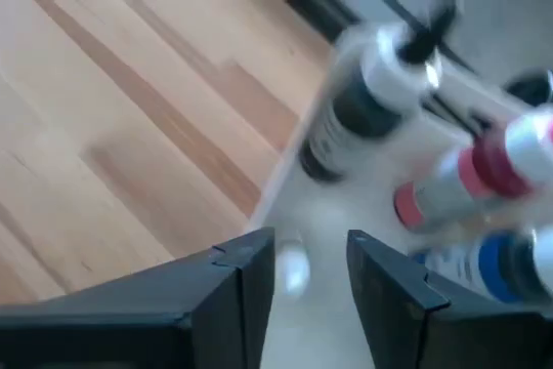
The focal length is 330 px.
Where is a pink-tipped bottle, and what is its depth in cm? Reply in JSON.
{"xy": [530, 154], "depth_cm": 13.0}
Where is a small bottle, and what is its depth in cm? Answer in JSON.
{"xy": [394, 77], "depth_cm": 12.3}
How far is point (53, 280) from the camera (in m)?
0.159
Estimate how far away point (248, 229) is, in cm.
19.0
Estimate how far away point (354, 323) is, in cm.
18.4
